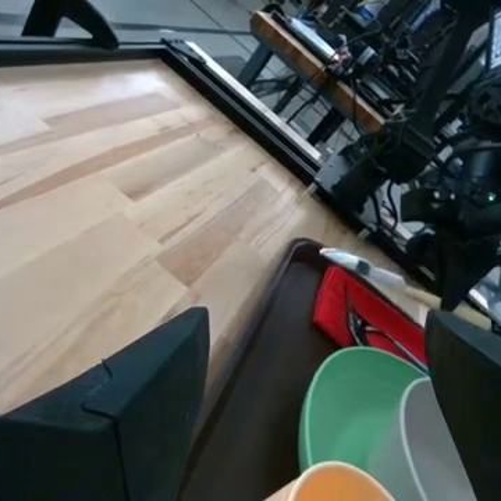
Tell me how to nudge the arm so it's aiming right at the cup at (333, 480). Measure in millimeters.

right by 14, down by 121

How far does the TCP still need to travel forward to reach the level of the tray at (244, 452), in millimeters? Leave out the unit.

142

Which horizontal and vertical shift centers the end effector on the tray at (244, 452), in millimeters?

left by 36, down by 173

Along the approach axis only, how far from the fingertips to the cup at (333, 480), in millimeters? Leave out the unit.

69

